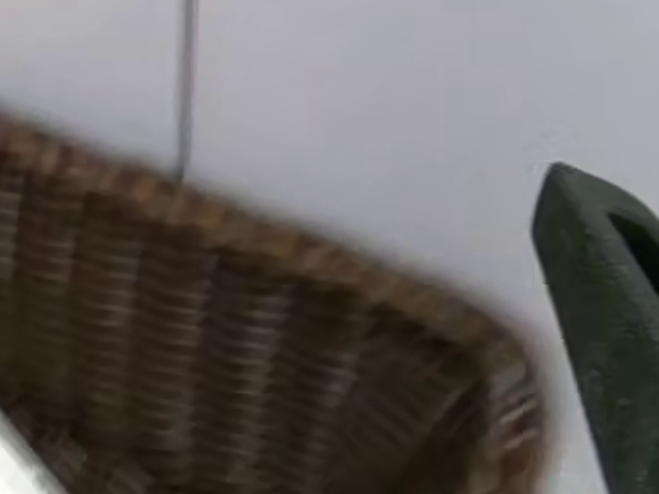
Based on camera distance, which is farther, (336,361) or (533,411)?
(336,361)

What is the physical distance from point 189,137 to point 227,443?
93 millimetres

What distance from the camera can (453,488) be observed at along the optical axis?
0.247 m

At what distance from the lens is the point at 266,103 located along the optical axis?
0.280 m

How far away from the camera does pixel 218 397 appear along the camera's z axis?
1.056ft

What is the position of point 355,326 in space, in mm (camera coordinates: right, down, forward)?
(5, 20, 286)

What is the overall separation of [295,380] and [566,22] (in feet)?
0.397

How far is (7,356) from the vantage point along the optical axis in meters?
0.348

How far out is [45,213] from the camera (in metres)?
0.312

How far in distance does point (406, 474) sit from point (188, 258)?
7.9cm

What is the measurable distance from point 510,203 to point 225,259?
7.4cm

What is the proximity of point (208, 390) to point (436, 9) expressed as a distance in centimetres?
13.3

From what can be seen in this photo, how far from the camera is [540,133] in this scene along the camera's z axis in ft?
0.825

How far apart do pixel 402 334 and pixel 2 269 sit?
0.425ft

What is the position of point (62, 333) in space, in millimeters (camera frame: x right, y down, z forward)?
(-83, 27, 333)

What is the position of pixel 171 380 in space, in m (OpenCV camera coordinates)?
(-0.047, 0.040, 0.326)

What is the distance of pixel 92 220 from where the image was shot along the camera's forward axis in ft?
1.004

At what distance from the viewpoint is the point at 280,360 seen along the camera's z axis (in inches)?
11.97

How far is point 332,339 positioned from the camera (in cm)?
29.2
